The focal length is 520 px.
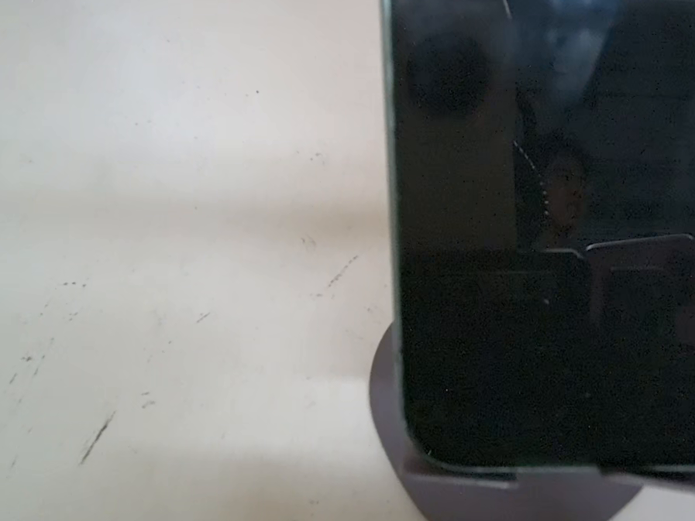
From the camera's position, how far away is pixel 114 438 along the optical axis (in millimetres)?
163

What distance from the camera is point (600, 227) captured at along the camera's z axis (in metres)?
0.07

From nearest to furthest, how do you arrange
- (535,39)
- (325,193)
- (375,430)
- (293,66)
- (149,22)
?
(535,39) → (375,430) → (325,193) → (293,66) → (149,22)

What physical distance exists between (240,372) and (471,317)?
0.11 m

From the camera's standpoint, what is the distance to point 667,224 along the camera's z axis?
6.7 centimetres

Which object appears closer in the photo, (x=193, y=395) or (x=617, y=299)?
(x=617, y=299)

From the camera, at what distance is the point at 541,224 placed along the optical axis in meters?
0.07

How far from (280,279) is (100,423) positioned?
0.06 metres

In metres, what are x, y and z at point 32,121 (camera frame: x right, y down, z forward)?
(-0.122, -0.051, 0.249)

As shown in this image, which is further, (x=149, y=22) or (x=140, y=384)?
(x=149, y=22)

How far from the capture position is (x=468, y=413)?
81 mm

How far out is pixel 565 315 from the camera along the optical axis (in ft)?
0.24

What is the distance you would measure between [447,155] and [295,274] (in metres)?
0.12

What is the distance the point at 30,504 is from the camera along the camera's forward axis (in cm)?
15.7

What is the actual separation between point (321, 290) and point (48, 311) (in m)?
0.09

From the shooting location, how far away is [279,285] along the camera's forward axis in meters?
0.18

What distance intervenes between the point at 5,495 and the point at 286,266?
95 millimetres

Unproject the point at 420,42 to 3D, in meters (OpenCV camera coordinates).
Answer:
(0.010, -0.026, 0.068)

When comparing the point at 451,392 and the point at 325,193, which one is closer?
the point at 451,392

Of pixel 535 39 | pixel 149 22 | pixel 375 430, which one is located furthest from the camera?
pixel 149 22

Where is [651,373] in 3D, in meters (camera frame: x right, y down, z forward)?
(0.048, 0.017, 0.073)

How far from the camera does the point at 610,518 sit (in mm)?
121

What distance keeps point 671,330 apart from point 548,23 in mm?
46
